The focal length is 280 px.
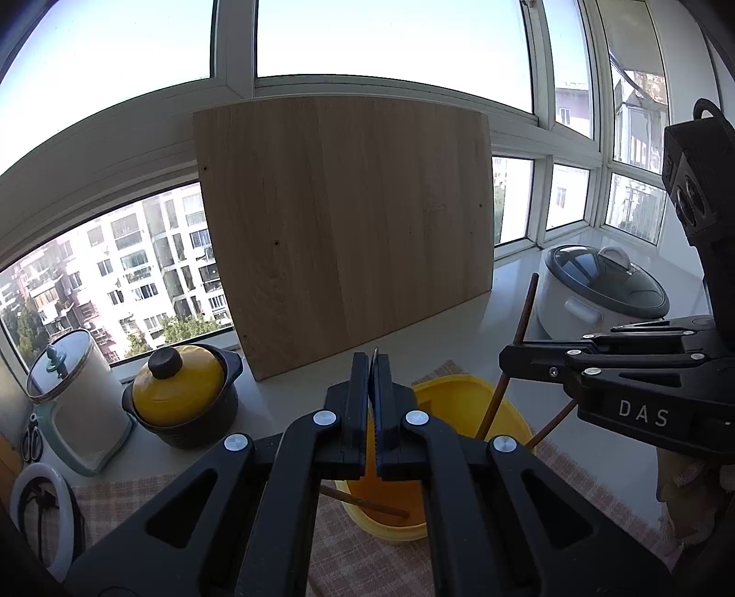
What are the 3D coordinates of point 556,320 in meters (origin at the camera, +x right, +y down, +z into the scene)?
(0.318, 0.051, 0.399)

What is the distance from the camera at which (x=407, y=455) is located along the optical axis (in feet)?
0.22

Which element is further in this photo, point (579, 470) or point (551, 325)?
point (551, 325)

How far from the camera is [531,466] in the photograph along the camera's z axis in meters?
0.05

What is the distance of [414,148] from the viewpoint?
430 mm

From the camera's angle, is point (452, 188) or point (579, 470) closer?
point (579, 470)

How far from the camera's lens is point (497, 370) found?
41.5 cm

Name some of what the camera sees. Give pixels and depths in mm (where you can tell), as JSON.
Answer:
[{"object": "yellow lid", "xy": [183, 395], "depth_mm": 273}, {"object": "large wooden board", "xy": [344, 230], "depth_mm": 416}, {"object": "white canister", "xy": [73, 395]}, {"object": "yellow tub", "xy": [464, 388], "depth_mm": 232}, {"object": "brown chopstick", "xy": [523, 322]}]

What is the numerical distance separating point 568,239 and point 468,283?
2.597 ft

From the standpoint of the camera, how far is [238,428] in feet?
1.09

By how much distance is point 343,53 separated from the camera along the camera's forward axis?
1.293 feet

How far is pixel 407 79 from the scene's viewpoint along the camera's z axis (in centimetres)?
47.9

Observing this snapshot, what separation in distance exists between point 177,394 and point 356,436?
1.026 ft

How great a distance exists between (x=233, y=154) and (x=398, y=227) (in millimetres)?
282

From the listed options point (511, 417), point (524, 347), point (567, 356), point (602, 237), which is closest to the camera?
point (567, 356)

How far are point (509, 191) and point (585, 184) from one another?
0.81 meters

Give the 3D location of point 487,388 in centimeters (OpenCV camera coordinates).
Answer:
(10.2, 8.5, 21.8)

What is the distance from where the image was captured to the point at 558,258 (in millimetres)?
442
